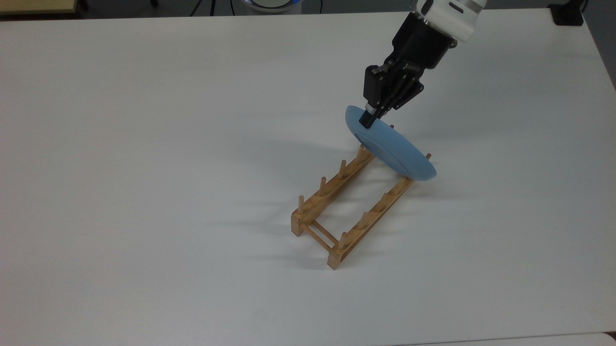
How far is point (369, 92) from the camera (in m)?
0.65
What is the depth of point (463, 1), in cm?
55.1
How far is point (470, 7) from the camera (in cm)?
55.4
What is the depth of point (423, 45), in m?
0.59
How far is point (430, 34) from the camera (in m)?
0.58
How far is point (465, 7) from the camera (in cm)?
54.6
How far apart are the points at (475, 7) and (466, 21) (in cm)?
5.5
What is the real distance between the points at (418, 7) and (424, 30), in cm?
3.0
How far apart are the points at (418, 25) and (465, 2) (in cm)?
6.4
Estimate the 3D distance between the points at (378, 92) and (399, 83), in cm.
3.7
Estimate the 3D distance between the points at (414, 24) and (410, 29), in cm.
0.9
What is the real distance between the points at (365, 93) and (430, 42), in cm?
11.9
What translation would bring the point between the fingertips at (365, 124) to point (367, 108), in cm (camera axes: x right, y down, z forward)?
0.0, -2.2, -2.3
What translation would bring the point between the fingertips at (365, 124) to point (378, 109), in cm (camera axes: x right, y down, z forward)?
1.6, -2.0, -2.8
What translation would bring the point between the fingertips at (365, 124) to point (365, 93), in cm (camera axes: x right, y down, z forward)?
-0.7, -4.2, -4.2
